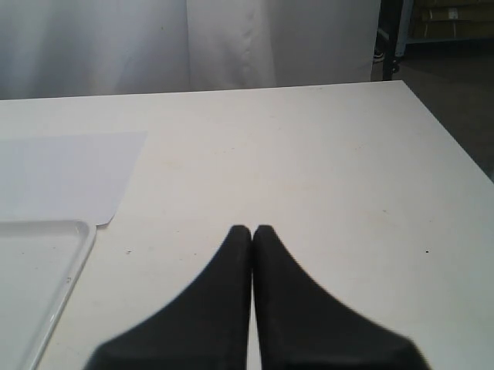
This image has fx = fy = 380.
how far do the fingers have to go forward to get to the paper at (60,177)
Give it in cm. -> Approx. 34.3 cm.
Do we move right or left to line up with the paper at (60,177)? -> Left.
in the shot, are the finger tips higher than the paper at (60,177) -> No.
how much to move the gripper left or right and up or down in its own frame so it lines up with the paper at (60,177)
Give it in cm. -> Left 22.7 cm; down 10.2 cm.
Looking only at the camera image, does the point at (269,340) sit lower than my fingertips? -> Yes.
